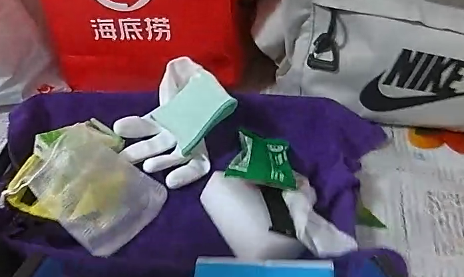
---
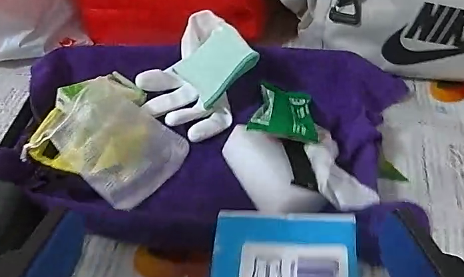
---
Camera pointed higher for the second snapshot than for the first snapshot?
no
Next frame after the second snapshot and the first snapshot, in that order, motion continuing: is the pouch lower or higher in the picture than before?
lower
